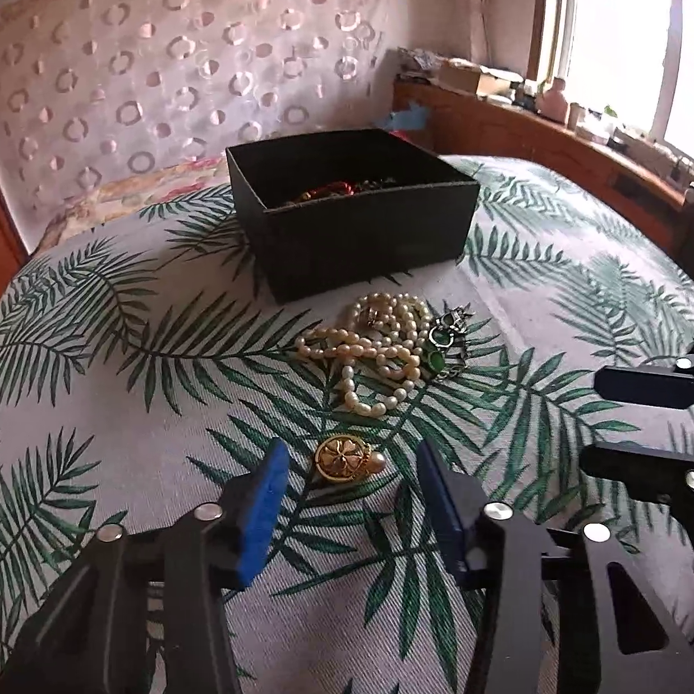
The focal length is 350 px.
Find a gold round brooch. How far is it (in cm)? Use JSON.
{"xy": [344, 459], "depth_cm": 12.4}
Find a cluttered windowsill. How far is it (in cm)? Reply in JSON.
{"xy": [550, 101], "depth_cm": 106.8}
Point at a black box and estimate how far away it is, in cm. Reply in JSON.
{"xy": [354, 242], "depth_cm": 17.0}
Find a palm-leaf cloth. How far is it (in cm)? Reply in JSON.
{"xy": [72, 371], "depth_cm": 14.8}
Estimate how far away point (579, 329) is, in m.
0.179
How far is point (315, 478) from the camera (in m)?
0.124
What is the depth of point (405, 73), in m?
1.591
